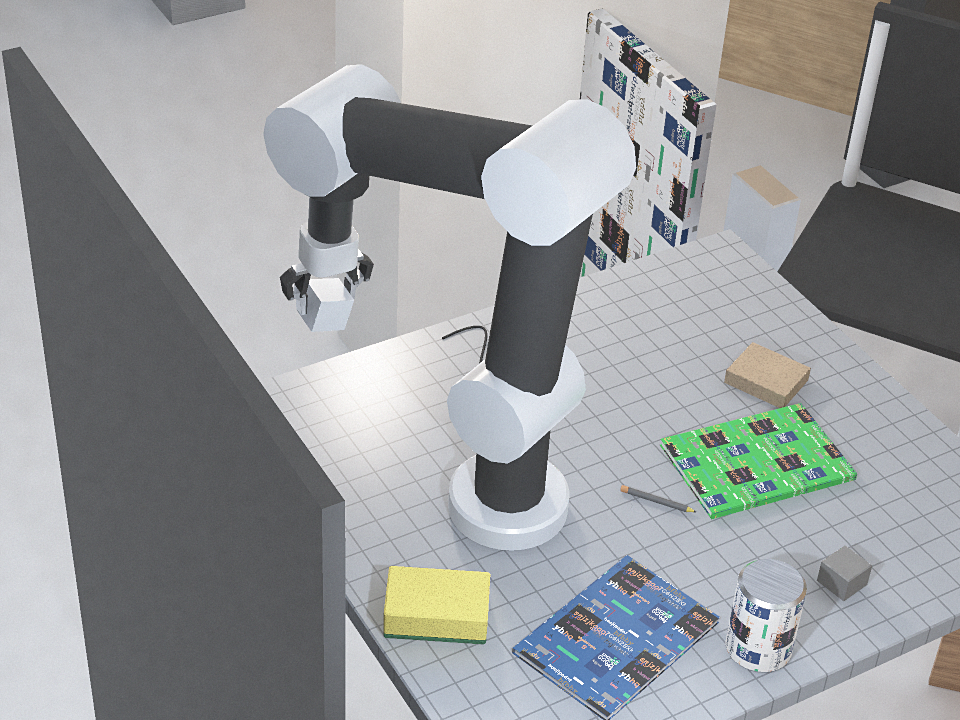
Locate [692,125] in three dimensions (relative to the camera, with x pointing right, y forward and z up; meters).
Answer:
(0.366, 3.175, 0.404)

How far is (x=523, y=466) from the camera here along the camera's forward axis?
210.1 centimetres

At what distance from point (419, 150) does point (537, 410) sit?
32.0 centimetres

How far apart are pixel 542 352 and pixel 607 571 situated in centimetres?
29.5

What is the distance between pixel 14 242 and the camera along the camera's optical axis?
4.108m

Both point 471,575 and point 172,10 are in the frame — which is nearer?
point 471,575

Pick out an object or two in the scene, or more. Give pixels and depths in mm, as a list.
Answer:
- sponge (436, 605): 2025 mm
- cube (327, 305): 2189 mm

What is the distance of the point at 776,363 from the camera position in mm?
2395

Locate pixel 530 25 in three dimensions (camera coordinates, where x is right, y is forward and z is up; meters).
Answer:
(0.091, 3.318, 0.602)

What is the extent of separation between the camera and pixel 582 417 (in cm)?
233.2

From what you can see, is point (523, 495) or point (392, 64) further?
point (392, 64)

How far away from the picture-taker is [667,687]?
200.3 centimetres

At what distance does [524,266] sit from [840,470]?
1.912ft

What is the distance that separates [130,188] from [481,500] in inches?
92.43

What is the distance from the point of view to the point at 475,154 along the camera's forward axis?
1878 millimetres

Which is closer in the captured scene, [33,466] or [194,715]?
[194,715]

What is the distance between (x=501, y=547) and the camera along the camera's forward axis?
7.026 feet

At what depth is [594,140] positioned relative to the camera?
1.830 m
